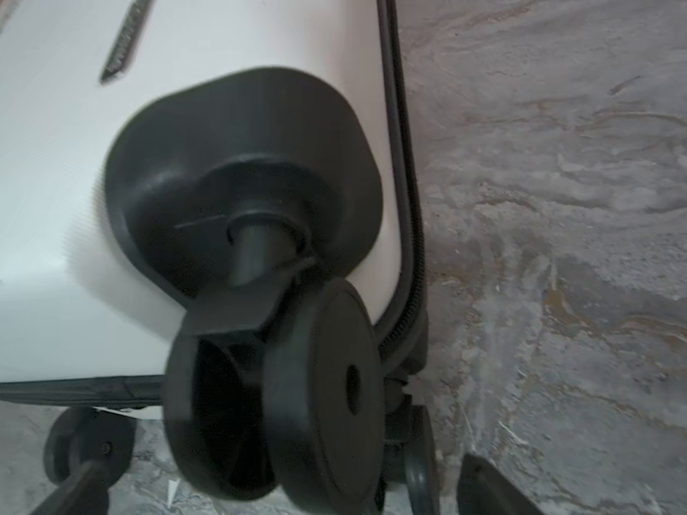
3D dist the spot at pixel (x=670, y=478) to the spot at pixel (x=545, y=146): 20.8 cm
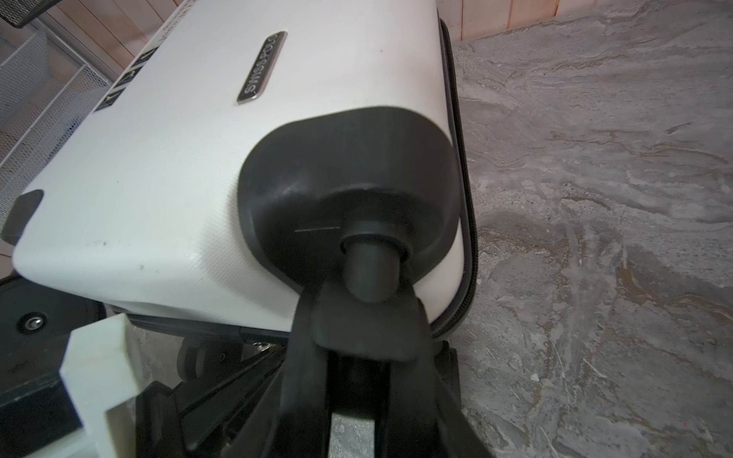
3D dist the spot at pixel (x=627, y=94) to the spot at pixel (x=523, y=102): 10.1 cm
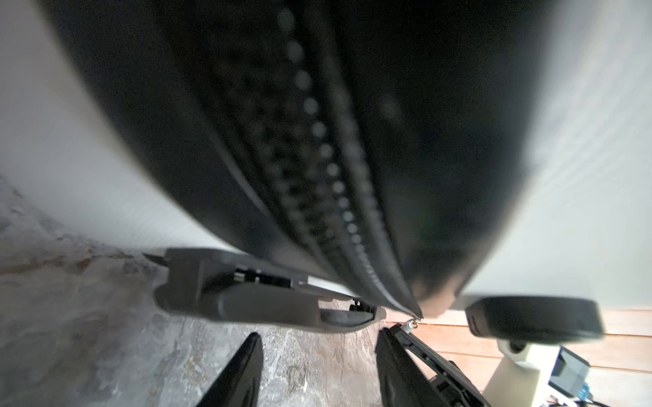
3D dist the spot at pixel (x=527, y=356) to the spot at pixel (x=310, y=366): 18.6 cm
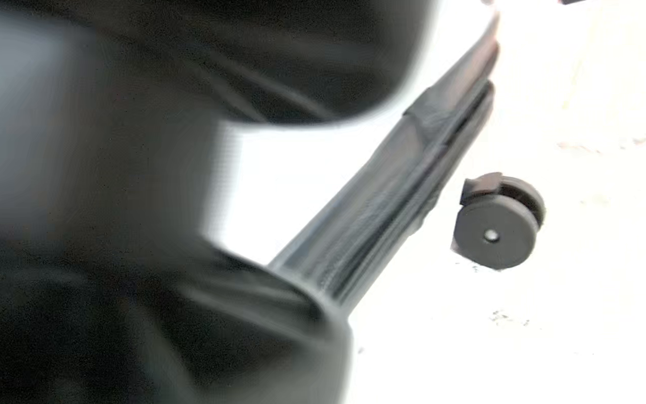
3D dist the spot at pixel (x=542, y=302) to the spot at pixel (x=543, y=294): 0.8 cm
